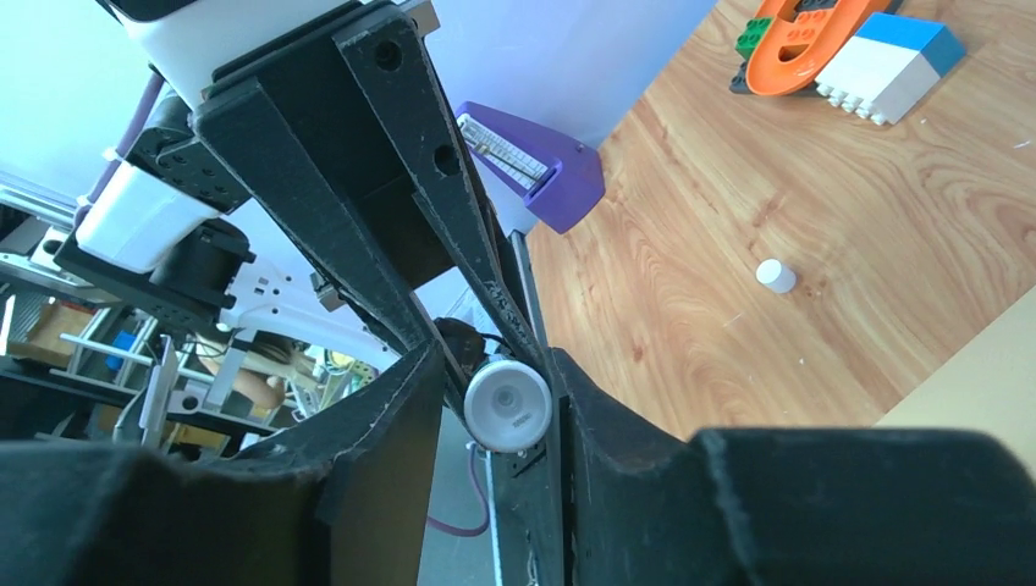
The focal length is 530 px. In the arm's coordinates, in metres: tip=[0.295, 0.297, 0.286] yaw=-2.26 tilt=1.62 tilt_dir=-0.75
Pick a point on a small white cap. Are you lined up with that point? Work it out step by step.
Small white cap: at (775, 275)
Spot straight below the gripper: (924, 547)
Offset right in the image ≈ 0.001 m
Offset up in the image ≈ 0.183 m
Image right, in the arm's axes = (cos(yaw), sin(yaw)) = (cos(-2.26), sin(-2.26)) = (-0.636, -0.772)
Image up, in the arm's axes = (-sin(yaw), cos(yaw)) = (0.772, -0.636)
Move = offset right × image right + offset up × image up = 0.001 × (-0.636, -0.772) + 0.183 × (0.772, -0.636) = (0.141, -0.117) m
Target = tip + move = (0.295, 0.297) + (0.141, -0.117) = (0.436, 0.180) m
Length of the move = √(0.141² + (-0.117)²) = 0.183 m
Lined up (within 0.02 m)? 0.183 ≥ 0.02, so no
